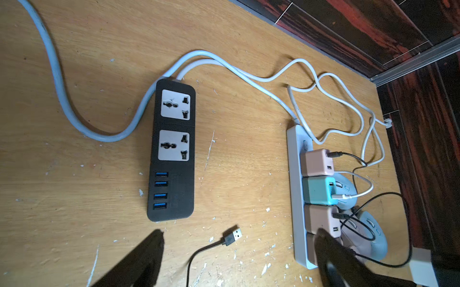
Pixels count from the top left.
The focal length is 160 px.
(1) Measure the sideways offset of the blue mouse seen at (344, 185) from the jaws. Answer in m.
Solution: right 0.219m
(2) Depth reading at the blue mouse seen at (344, 185), in m?
Solution: 0.327m
